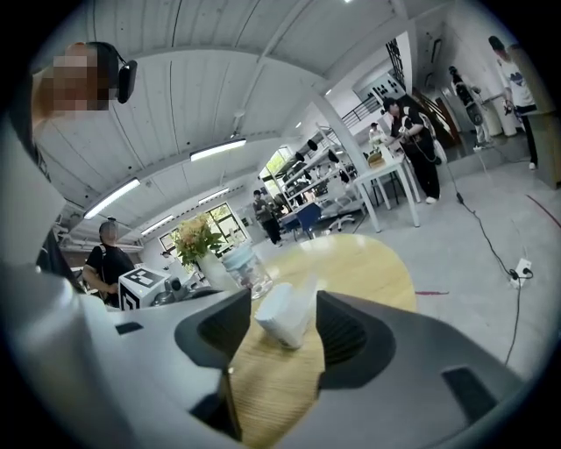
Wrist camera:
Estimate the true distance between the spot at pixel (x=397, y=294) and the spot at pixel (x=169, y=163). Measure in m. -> 3.12 meters
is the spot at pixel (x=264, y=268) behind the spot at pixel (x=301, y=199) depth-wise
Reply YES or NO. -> NO
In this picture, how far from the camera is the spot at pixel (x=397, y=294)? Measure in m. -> 0.14 meters
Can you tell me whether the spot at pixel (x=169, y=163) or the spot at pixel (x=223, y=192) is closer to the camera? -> the spot at pixel (x=169, y=163)
